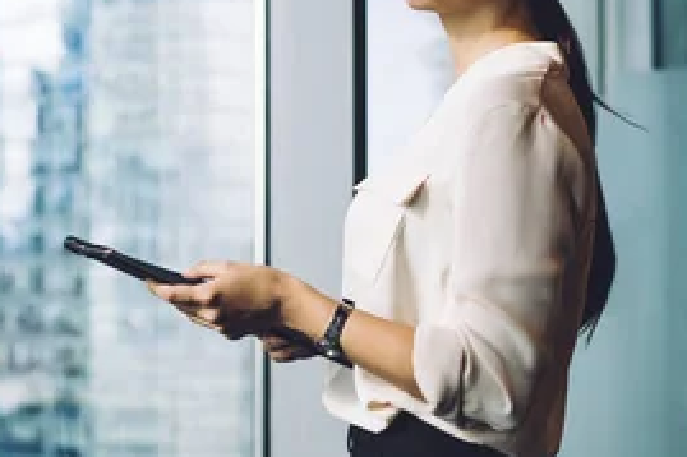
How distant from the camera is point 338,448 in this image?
226cm

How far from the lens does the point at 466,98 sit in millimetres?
1385

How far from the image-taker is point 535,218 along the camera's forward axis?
1328 millimetres

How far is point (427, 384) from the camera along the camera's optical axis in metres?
1.31

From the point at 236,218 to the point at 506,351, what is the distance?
1089 mm

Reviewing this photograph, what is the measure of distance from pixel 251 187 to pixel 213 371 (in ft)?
1.06

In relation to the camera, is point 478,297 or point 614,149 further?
point 614,149

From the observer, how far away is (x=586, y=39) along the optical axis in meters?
4.34

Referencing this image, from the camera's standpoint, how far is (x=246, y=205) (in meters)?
2.36

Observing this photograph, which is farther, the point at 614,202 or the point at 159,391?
the point at 614,202

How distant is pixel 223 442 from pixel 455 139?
3.67 feet

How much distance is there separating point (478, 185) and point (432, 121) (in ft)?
0.46

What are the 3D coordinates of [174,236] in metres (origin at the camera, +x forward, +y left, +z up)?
(2.22, 0.28, -0.01)

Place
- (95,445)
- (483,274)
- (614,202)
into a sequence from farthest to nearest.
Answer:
1. (614,202)
2. (95,445)
3. (483,274)

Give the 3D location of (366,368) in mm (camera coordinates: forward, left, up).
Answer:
(1372, -22, -141)

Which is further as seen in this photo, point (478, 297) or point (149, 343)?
point (149, 343)

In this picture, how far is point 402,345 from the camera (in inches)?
53.0

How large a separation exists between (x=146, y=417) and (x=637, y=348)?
2425 millimetres

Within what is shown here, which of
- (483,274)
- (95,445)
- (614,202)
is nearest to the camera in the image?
(483,274)

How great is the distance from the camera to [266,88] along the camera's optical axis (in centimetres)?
231

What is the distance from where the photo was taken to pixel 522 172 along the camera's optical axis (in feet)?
4.35

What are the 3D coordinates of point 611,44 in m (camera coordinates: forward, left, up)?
(4.43, -0.85, 0.58)

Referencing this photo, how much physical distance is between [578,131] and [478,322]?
0.83 feet
